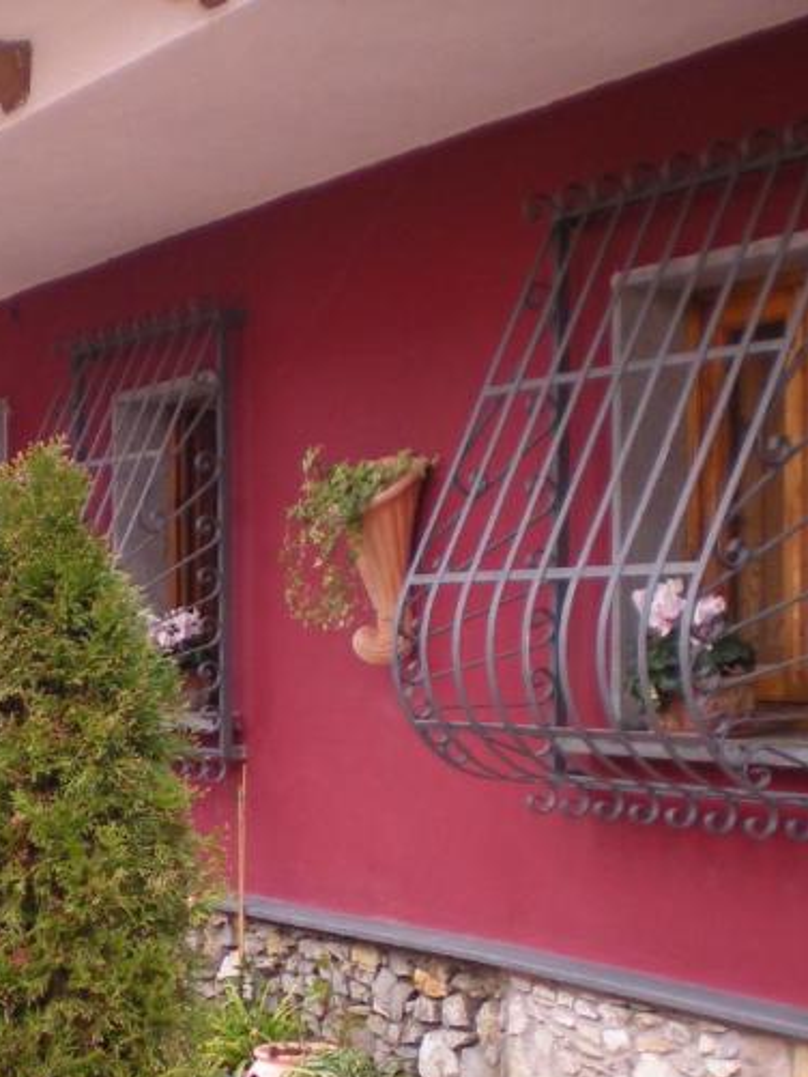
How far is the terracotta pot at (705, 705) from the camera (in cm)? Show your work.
Opposite edges: (655, 714), (756, 700)
Actual span ~ 26.0 cm
Apparent span = sqrt((756 - 655)**2 + (714 - 700)**2) = 102 px
Focal length ~ 2150 px
Distance from the camera = focal length * actual span / apparent span = 2150 * 26.0 / 102 = 548.0 cm
